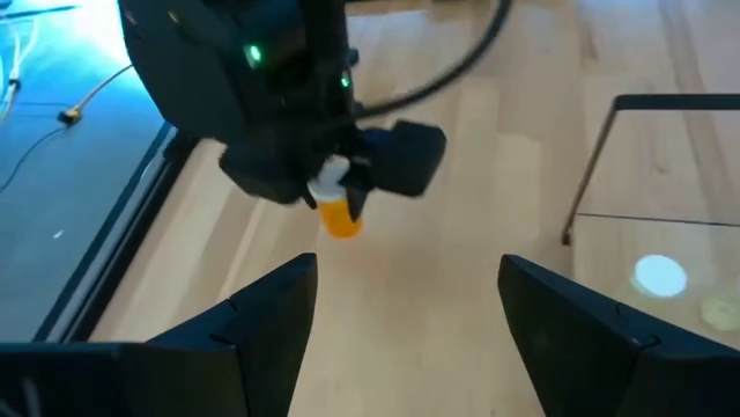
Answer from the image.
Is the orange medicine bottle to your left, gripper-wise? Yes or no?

Yes

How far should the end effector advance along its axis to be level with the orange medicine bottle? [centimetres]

Approximately 19.8 centimetres.

